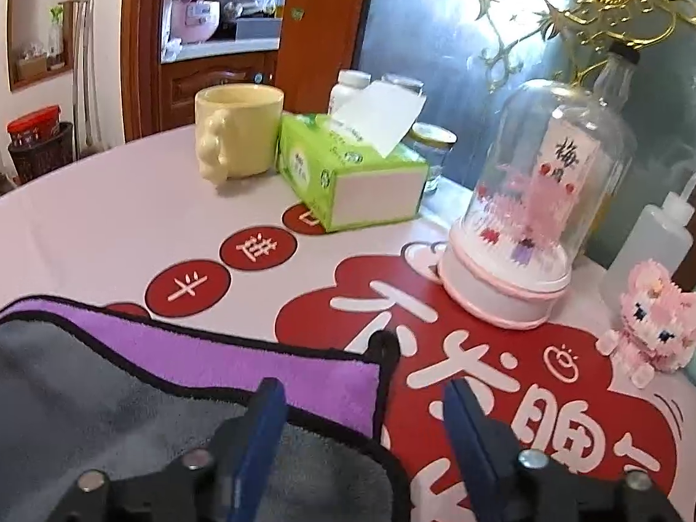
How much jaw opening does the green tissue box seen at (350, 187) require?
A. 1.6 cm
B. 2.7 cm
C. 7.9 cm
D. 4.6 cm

C

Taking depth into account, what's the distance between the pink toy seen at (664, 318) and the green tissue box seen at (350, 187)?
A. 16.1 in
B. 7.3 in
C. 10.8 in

C

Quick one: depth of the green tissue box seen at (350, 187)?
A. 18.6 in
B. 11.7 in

B

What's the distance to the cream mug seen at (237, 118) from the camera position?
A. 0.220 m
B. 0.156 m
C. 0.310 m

C

